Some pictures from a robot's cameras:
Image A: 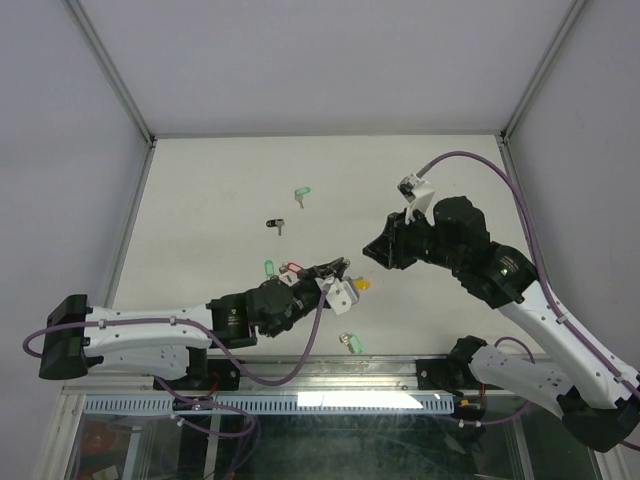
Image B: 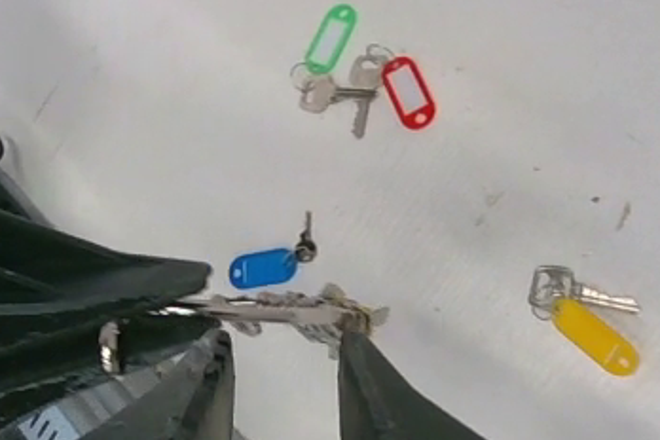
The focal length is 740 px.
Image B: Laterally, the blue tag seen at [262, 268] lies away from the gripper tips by 0.018 m to the left.
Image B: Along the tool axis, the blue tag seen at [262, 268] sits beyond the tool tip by 0.208 m.
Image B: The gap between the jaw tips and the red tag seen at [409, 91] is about 0.321 m.
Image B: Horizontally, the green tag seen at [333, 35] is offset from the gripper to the right.
